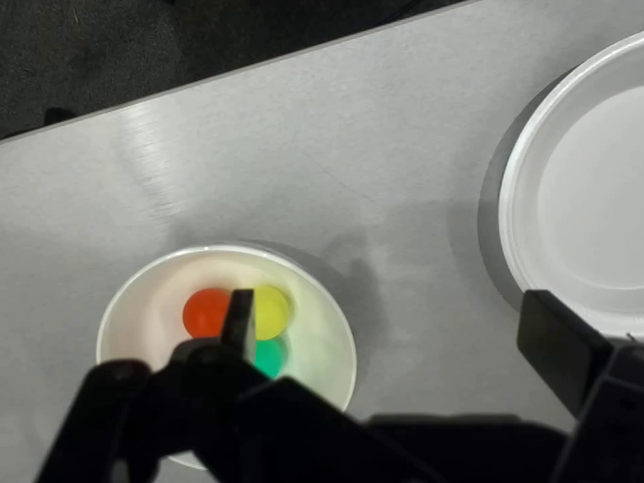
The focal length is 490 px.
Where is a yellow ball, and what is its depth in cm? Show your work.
Pixel: (271, 302)
Opposite edges: (271, 286), (274, 337)
Span in the image = sqrt((274 - 271)^2 + (337 - 286)^2) = 51 px
Physical span ≈ 3.7 cm
Depth = focal length * physical span / span in the image = 490 * 3.7 / 51 = 35.5 cm
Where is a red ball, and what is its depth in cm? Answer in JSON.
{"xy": [205, 307], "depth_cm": 36.3}
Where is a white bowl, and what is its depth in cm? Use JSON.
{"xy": [143, 331], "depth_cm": 36.7}
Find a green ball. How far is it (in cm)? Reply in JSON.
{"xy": [268, 347], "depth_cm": 37.3}
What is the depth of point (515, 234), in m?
0.356
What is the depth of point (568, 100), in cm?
33.0
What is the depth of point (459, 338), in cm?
40.9
